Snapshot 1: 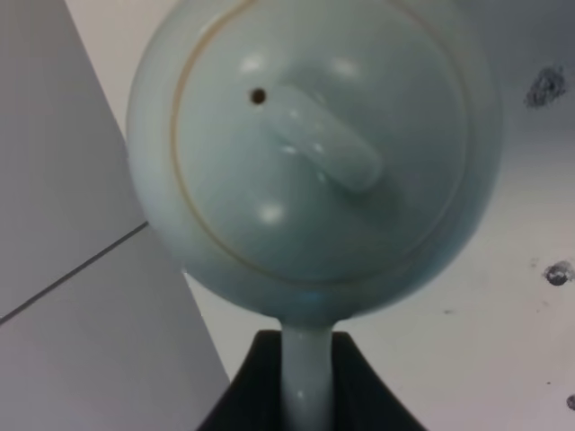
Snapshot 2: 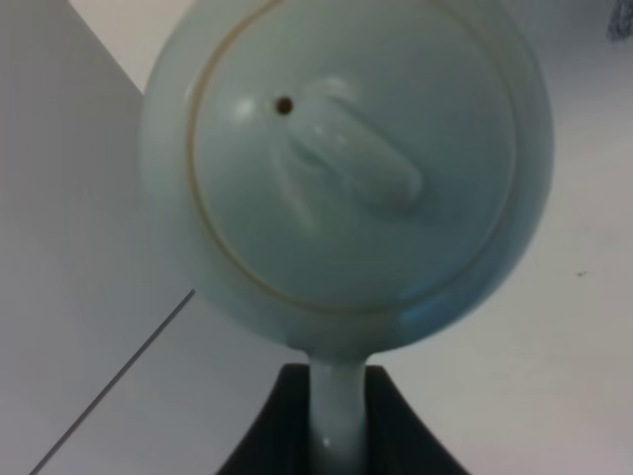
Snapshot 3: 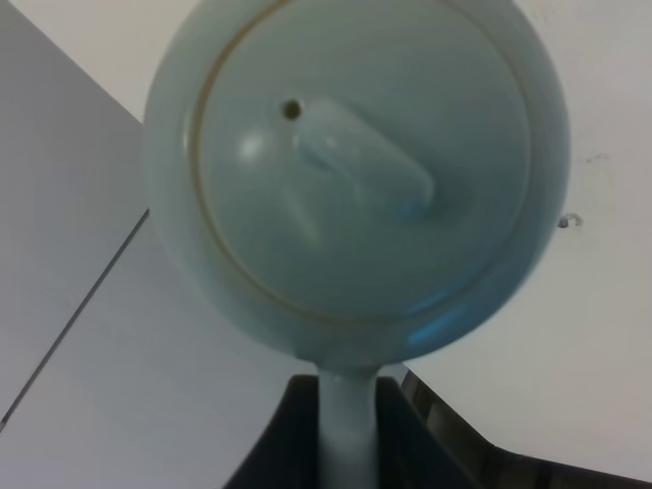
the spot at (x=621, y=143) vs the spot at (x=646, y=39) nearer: The spot at (x=646, y=39).
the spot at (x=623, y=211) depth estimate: 259 millimeters.
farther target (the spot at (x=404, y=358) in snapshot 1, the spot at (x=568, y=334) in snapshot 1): The spot at (x=404, y=358) in snapshot 1.
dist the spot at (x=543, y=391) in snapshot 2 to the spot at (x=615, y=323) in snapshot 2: 56 millimeters.
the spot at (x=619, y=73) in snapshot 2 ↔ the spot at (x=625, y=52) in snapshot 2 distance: 6 millimeters.
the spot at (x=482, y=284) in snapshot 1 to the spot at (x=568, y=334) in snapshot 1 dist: 33 millimeters.
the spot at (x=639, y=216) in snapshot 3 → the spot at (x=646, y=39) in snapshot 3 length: 87 millimeters.
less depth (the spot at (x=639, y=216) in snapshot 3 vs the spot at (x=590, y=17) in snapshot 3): The spot at (x=590, y=17) in snapshot 3.
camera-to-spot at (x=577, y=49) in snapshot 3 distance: 209 millimeters.
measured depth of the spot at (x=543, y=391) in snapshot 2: 258 millimeters.
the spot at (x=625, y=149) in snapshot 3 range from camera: 234 millimeters.
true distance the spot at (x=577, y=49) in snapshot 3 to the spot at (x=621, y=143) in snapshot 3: 45 millimeters.
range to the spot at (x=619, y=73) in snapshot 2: 161 millimeters.
